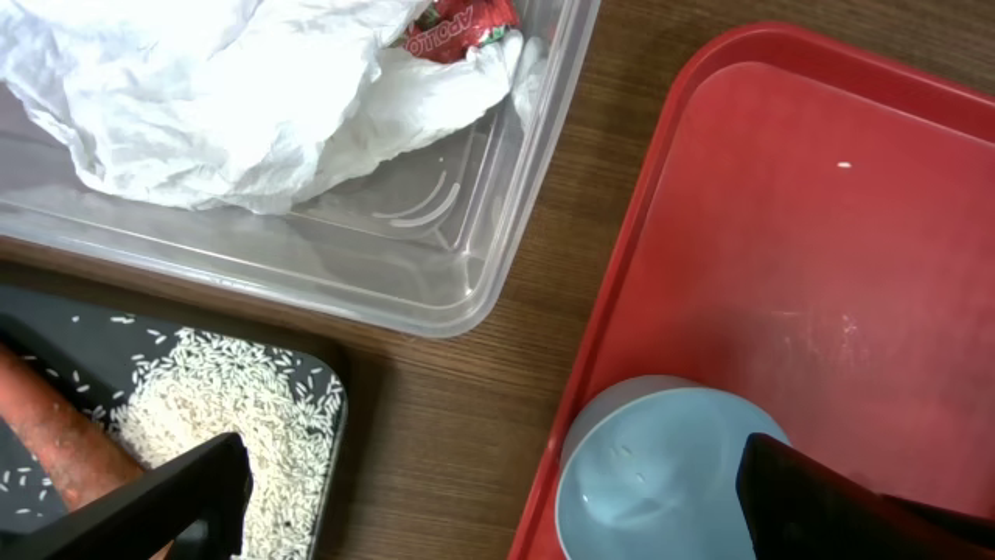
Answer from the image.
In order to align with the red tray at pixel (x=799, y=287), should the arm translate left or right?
Right
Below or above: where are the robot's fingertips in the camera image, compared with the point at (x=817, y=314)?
Below
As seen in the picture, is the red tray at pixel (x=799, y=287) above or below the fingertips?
Above
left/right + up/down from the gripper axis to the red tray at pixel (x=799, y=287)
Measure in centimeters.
Right by 16.2 centimeters, down by 4.9 centimeters
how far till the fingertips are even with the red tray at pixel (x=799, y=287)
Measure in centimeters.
17.0 centimeters
